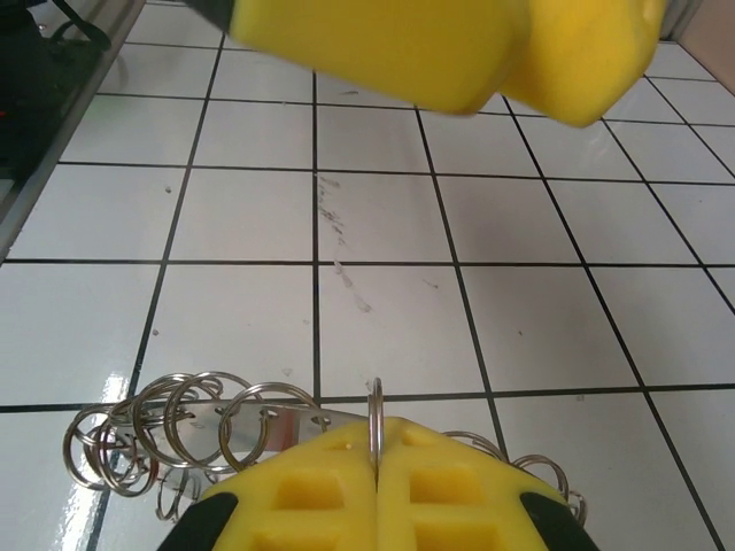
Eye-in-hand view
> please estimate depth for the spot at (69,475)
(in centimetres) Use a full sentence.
The z-distance from the camera to the spot at (69,475) is 21.5 cm.
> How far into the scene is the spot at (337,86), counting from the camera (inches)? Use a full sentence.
In camera coordinates, the spot at (337,86) has a depth of 18.0 in.
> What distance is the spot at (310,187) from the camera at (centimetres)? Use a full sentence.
The spot at (310,187) is at a depth of 35.9 cm.
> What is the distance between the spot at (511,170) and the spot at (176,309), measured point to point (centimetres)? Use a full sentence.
The distance of the spot at (511,170) from the spot at (176,309) is about 29.8 cm.
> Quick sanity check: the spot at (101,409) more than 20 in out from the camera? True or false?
false
